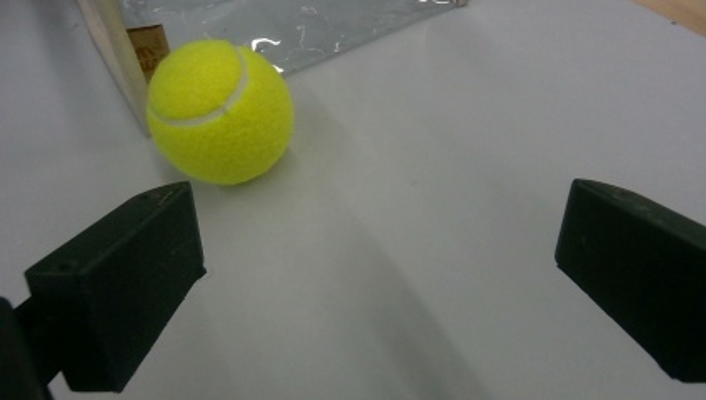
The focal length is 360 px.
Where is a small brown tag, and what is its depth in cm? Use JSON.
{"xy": [149, 37], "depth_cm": 18.0}
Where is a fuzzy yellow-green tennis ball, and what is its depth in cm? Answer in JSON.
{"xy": [218, 102], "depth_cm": 14.7}
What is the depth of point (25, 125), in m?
0.218
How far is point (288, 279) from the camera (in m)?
0.169
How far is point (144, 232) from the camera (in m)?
0.068
